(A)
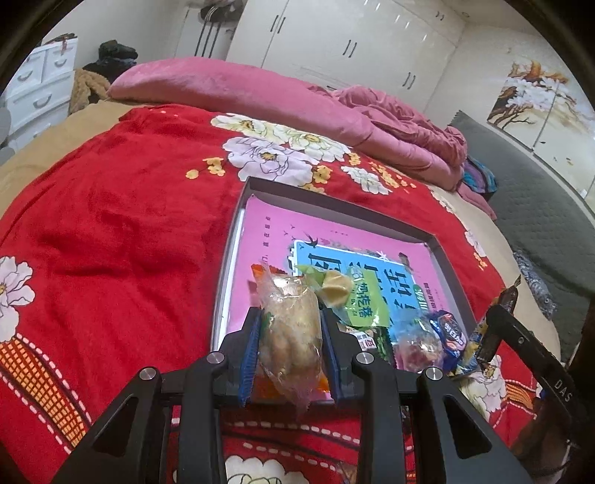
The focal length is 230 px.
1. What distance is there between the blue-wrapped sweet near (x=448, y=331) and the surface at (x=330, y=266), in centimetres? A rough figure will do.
~16 cm
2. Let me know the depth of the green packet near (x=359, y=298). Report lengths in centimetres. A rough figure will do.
~20 cm
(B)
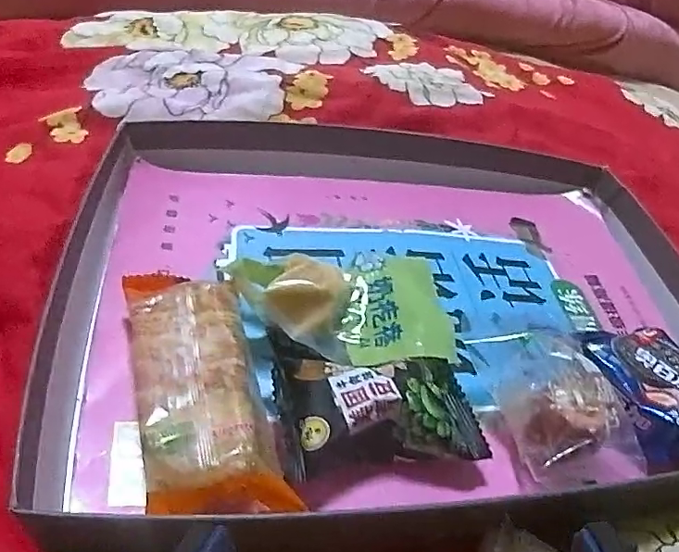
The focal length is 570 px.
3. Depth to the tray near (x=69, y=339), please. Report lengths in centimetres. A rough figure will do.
~20 cm
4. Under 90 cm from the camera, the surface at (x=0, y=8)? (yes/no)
yes
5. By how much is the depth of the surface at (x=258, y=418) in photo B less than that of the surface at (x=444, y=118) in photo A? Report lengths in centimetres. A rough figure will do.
164 cm
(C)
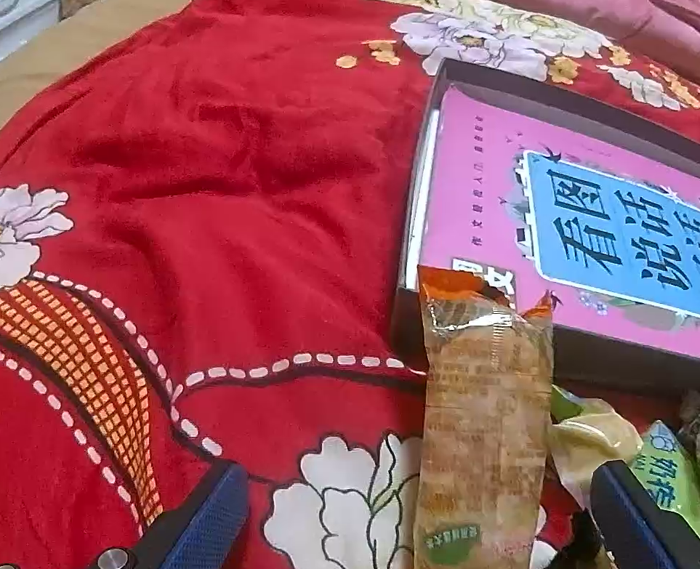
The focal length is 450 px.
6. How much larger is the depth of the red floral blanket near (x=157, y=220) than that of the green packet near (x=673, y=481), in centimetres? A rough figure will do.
~9 cm
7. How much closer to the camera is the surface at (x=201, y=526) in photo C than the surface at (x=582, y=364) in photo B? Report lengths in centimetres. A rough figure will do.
11 cm
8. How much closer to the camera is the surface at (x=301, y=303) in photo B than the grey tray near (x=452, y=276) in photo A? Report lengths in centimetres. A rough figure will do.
7 cm
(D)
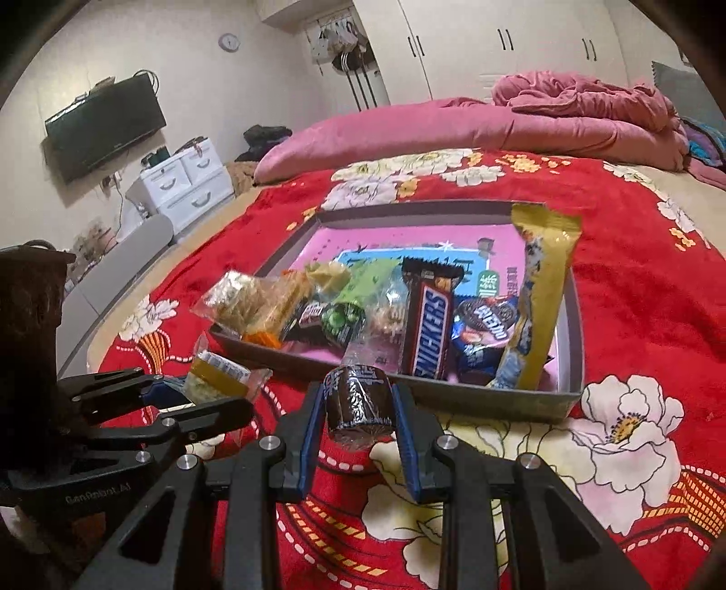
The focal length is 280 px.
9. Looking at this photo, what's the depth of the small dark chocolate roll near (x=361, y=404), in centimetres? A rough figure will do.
~10 cm
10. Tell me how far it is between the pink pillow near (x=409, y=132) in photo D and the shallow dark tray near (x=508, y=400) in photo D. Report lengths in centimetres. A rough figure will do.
~64 cm
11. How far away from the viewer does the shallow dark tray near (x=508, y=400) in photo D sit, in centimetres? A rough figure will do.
~13 cm
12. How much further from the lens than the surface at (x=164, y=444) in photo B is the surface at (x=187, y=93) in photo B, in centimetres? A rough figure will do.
~22 cm
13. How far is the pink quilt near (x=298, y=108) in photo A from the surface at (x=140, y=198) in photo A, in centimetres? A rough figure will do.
~47 cm
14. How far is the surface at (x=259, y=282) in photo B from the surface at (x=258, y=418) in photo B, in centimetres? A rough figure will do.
~5 cm
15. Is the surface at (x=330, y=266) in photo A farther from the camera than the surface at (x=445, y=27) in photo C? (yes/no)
no
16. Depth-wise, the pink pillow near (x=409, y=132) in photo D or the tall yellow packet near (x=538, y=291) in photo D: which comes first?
the tall yellow packet
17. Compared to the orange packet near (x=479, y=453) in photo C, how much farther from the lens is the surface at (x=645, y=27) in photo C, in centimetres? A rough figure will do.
~39 cm
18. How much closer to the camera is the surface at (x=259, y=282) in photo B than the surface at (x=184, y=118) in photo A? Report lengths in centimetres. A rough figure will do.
15 cm
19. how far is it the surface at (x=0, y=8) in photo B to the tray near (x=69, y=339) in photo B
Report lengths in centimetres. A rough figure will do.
~53 cm
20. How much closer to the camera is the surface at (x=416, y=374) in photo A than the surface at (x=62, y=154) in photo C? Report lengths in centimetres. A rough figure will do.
17 cm
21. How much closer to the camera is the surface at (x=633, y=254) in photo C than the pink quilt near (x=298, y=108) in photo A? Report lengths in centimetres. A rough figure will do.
29 cm
